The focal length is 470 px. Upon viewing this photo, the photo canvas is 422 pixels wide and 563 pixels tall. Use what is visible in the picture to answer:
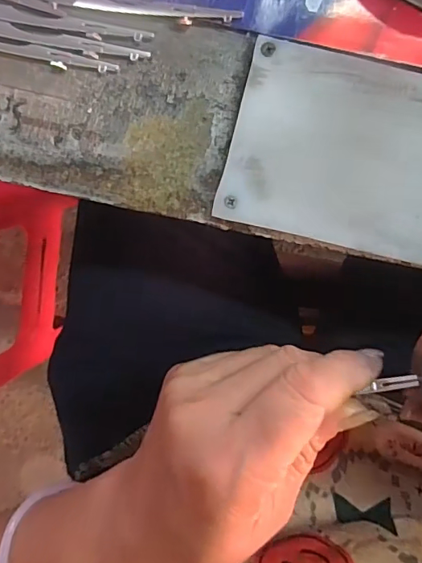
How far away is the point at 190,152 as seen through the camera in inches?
9.52

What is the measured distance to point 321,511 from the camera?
294mm

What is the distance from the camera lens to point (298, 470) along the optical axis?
19.4cm

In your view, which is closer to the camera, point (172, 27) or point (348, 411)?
point (348, 411)

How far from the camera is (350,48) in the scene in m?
0.219

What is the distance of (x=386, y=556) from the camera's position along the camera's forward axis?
0.796 feet

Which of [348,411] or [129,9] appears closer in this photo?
[348,411]

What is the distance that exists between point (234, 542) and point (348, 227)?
0.474ft

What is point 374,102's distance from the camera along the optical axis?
0.219 meters

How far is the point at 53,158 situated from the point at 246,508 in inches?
7.33

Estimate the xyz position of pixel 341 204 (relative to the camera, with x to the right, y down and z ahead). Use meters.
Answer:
(0.067, -0.040, 0.234)

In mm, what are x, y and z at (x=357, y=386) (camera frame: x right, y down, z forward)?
(55, 38, 180)

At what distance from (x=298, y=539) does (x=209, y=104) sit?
225mm

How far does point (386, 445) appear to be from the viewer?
12.21 inches

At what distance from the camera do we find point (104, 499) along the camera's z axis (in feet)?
0.759

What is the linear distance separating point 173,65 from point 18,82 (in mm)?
81

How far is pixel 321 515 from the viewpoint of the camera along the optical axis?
29.2 centimetres

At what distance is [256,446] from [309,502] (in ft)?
0.508

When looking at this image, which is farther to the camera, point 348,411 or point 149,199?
point 149,199

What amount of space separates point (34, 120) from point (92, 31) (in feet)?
0.180

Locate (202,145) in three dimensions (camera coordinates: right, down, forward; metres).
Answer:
(-0.004, -0.072, 0.240)
